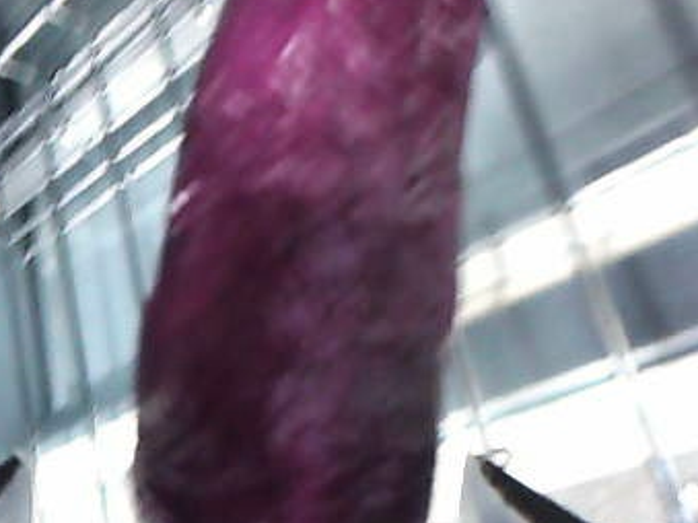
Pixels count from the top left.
nearest pick (the spot at (489, 384), the eggplant near (330, 252)):
eggplant near (330, 252)
nearest pick (the spot at (116, 81), the spot at (394, 394)):
spot at (394, 394)
nearest pick (the spot at (293, 262), the spot at (668, 239)):
spot at (293, 262)
nearest pick (the spot at (598, 386), the spot at (470, 482)):
spot at (470, 482)
